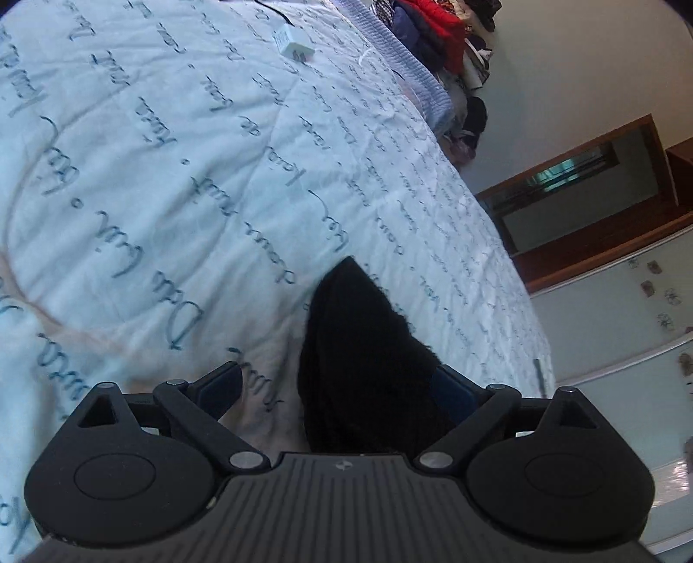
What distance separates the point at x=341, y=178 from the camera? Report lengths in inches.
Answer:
Somewhere near 11.4 inches.
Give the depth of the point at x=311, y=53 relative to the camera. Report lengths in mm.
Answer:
Approximately 342 millimeters.
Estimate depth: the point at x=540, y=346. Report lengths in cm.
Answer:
Estimated at 78.2 centimeters.
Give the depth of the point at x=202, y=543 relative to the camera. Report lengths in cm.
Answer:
Its depth is about 3.5 centimeters.
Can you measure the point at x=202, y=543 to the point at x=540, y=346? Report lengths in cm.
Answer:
Around 95.4 centimeters, point to point.
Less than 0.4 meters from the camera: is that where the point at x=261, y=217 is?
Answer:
Yes
